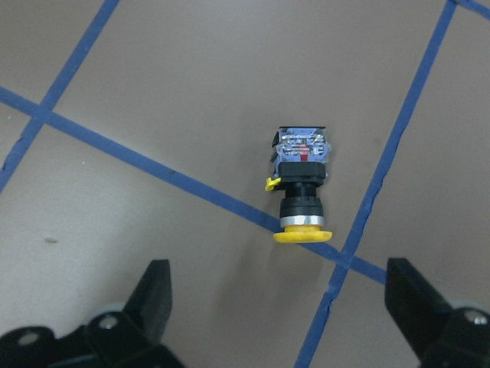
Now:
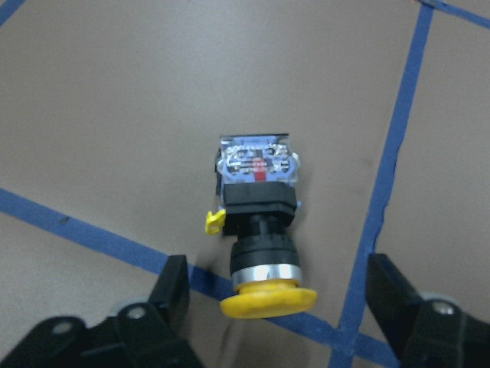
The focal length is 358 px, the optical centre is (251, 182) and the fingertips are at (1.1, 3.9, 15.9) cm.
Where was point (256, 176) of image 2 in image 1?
[301, 157]
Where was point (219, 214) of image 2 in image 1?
[276, 180]
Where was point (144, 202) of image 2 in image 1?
[222, 162]
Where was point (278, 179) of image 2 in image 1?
[315, 160]
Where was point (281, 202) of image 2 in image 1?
[316, 176]
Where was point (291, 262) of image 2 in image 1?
[318, 214]
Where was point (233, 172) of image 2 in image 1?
[286, 153]
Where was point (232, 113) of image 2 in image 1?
[284, 97]
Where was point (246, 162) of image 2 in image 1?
[296, 147]
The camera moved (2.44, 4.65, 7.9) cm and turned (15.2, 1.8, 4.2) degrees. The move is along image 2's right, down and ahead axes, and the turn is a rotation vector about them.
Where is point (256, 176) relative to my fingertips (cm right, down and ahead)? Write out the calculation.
Match in image 1: (301, 157)
Lens distortion: small
Without the rotation = (301, 157) rotated by (-15.2, -1.8, -4.2) degrees = (292, 249)
Shift in y = 249 - 176 = 73 px
Pixels from centre = 249 - 182 = 67 px
Depth = (focal length · move down - pixels from centre · move ahead) / shift = (358 · 4.65 - 67 · 7.9) / 73 = (1664.7 - 529.3) / 73 = 1135.4 / 73 = 15.6 cm
Right of the camera = (x - centre x) · depth / focal length = (256 - 251) · 15.6 / 358 = 0.2 cm
Down from the camera = (y - centre y) · depth / focal length = (176 - 182) · 15.6 / 358 = -0.3 cm
From the fingertips = (right, down, depth) - fingertips = (0.2, -0.3, 15.6) - (1.1, 3.9, 15.9) = (-0.9, -4.2, -0.3) cm
Is that point where the fingertips would close? no
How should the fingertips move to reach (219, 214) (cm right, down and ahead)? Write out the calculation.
Match in image 1: (276, 180)
Lens distortion: small
Without the rotation = (276, 180) rotated by (-15.2, -1.8, -4.2) degrees = (269, 275)
Shift in y = 275 - 214 = 61 px
Pixels from centre = 275 - 182 = 93 px
Depth = (focal length · move down - pixels from centre · move ahead) / shift = (358 · 4.65 - 93 · 7.9) / 61 = (1664.7 - 734.7) / 61 = 930 / 61 = 15.2 cm
Right of the camera = (x - centre x) · depth / focal length = (219 - 251) · 15.2 / 358 = -1.4 cm
Down from the camera = (y - centre y) · depth / focal length = (214 - 182) · 15.2 / 358 = 1.4 cm
From the fingertips = (right, down, depth) - fingertips = (-1.4, 1.4, 15.2) - (1.1, 3.9, 15.9) = (-2.5, -2.5, -0.7) cm
Is that point where the fingertips would close? no
